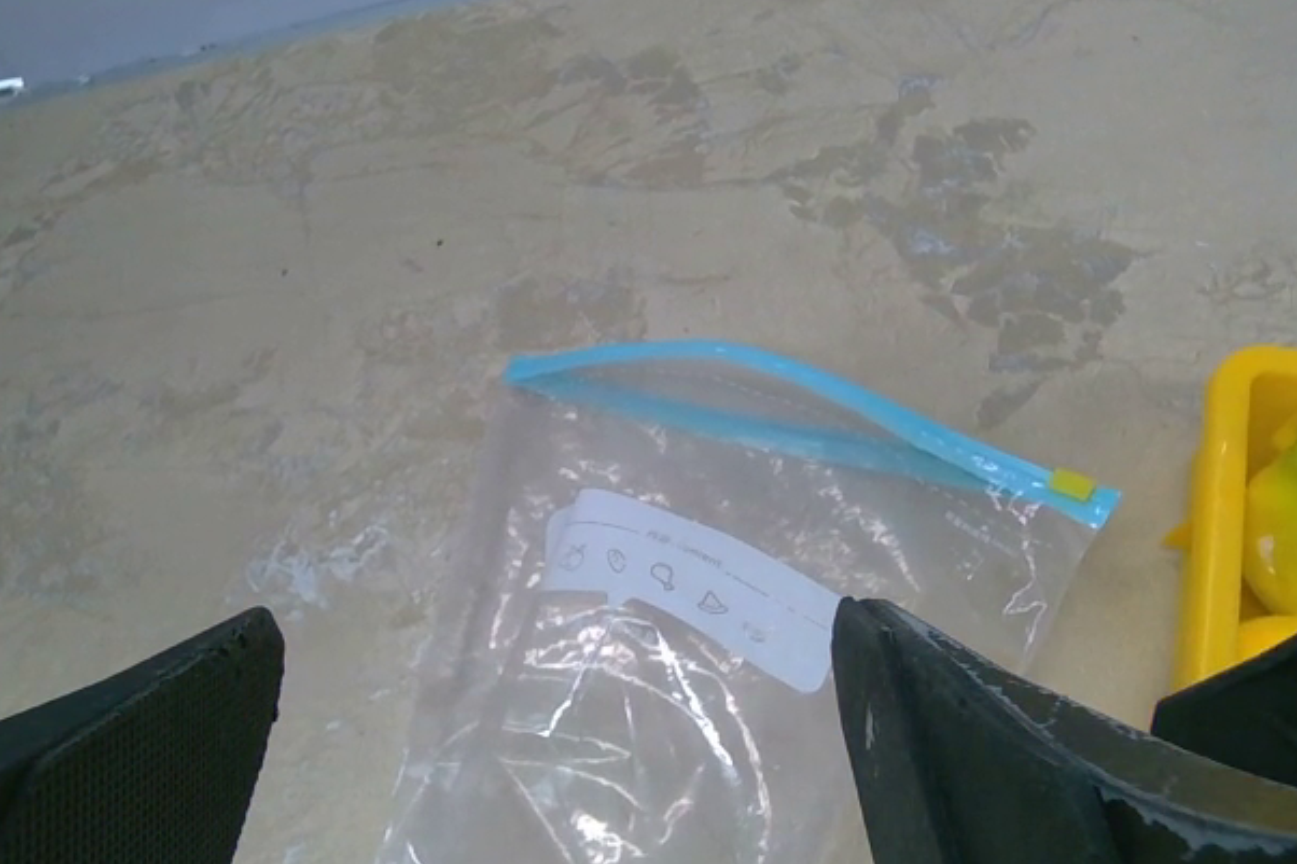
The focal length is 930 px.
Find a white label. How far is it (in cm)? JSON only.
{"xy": [628, 552], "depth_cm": 39.5}
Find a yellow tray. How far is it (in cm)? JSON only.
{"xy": [1267, 384], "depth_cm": 32.5}
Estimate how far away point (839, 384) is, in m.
0.413
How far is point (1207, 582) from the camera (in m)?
0.299
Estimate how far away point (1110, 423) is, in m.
0.388
